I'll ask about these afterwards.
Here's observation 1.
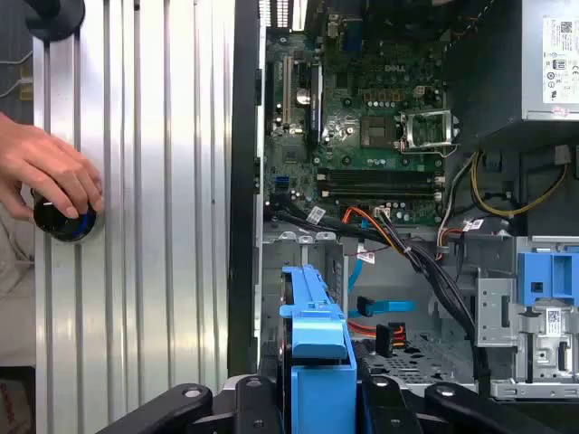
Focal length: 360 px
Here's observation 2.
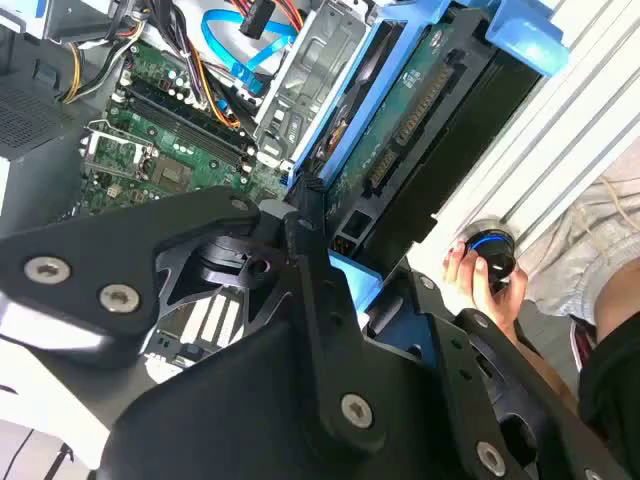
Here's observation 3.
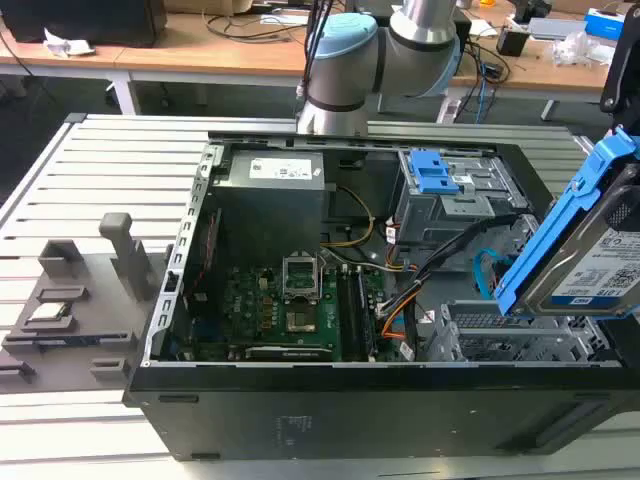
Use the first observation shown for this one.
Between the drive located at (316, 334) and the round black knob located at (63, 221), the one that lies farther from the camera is the round black knob.
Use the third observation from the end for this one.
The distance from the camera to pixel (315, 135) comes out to 38.9 centimeters.
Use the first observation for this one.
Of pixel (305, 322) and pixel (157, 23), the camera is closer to pixel (305, 322).
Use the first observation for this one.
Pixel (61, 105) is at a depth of 47.1 centimeters.
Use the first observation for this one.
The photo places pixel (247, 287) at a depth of 29.6 centimeters.
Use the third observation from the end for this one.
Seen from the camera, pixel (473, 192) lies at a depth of 43.5 centimeters.
